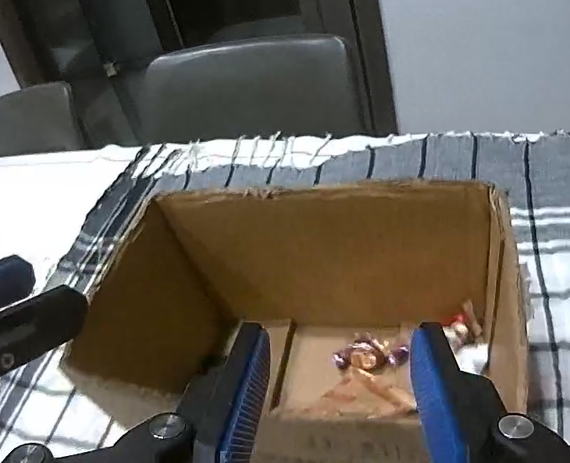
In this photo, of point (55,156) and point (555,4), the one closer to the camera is point (55,156).
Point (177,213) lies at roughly 33 centimetres from the camera.
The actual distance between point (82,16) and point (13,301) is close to 183 centimetres.
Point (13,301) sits 17 centimetres from the camera.
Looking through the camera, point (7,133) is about 90 centimetres away.
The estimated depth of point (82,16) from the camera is 163 centimetres.
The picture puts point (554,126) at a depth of 126 centimetres.
